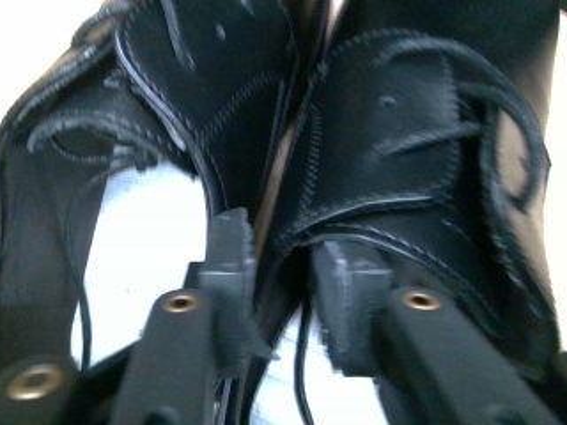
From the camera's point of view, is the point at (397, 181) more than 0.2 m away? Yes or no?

no

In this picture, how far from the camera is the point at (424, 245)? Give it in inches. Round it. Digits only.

3

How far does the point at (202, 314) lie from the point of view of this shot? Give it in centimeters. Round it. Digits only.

7

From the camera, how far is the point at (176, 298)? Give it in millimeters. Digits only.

70

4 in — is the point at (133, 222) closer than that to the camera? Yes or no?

no

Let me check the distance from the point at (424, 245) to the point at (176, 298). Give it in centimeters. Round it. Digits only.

5

